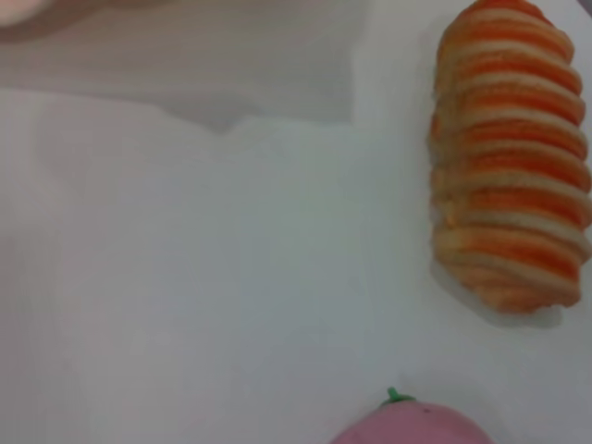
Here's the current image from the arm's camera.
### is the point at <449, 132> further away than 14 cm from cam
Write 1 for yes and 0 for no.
1

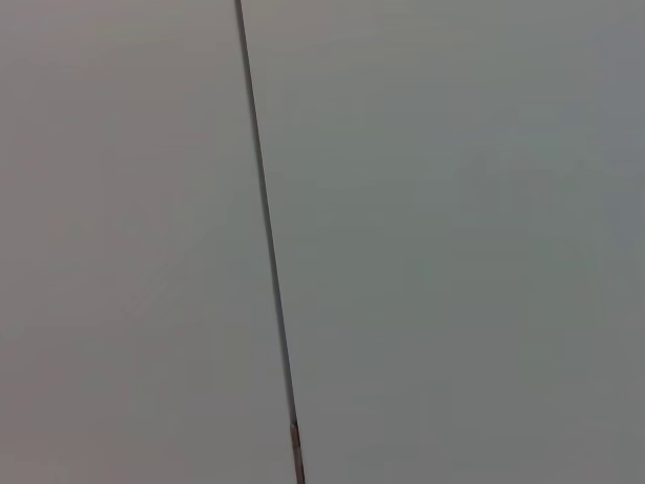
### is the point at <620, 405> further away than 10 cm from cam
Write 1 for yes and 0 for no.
1

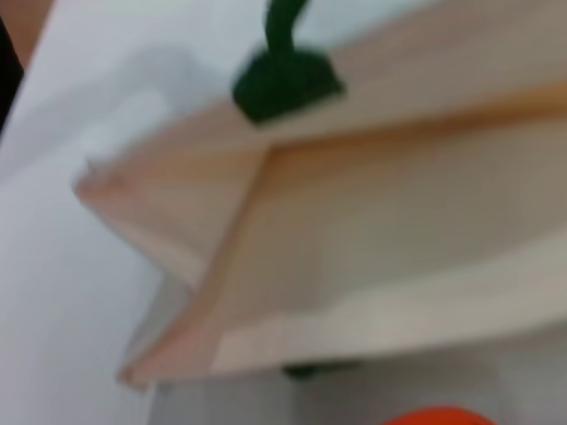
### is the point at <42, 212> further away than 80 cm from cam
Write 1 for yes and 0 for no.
0

